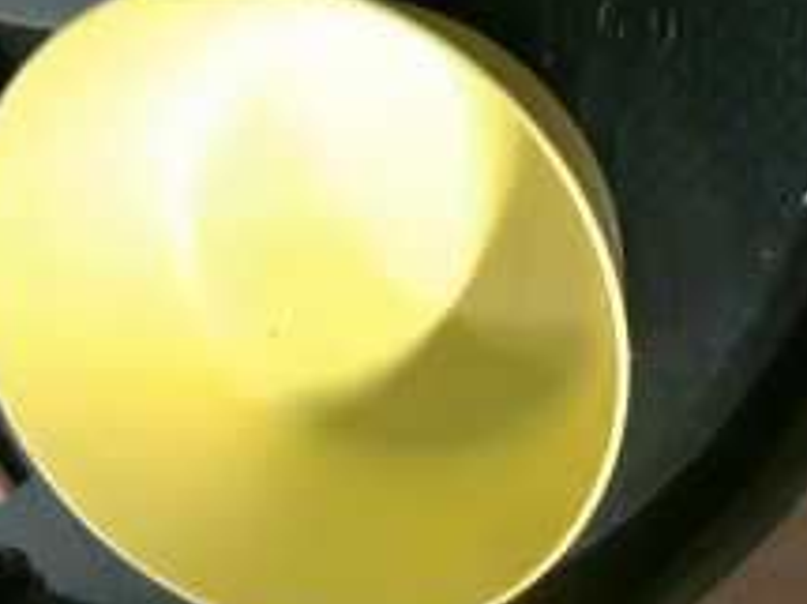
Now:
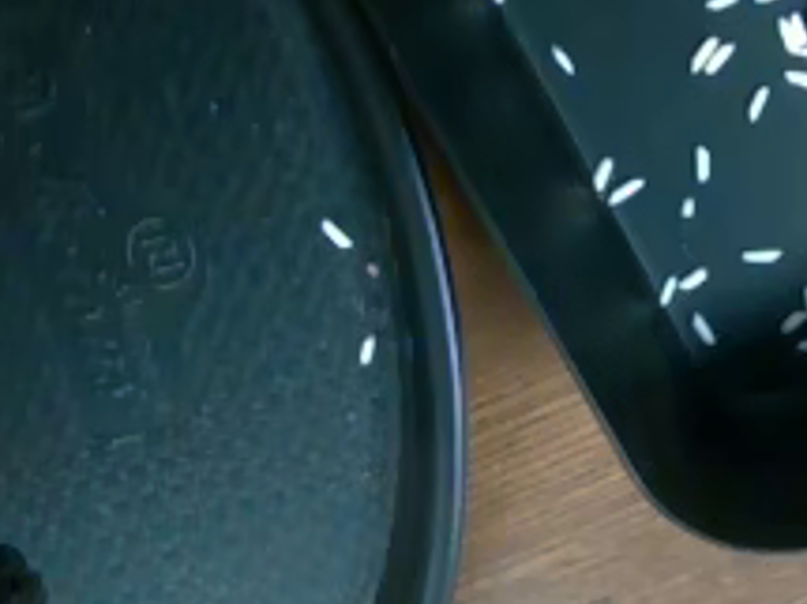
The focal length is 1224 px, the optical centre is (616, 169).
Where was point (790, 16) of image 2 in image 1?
out of view
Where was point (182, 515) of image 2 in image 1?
hidden
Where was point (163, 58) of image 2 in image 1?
out of view
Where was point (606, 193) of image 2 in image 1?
out of view
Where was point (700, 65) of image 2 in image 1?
out of view
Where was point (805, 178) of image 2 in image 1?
out of view
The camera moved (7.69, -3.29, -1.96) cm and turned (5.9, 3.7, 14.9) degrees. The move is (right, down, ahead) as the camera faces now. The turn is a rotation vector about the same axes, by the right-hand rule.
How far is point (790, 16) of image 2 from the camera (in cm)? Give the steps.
In image 1: out of view, so can't triangulate
Depth ≈ 21.7 cm
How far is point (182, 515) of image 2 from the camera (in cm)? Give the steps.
In image 1: hidden, so can't triangulate
Depth ≈ 25.0 cm
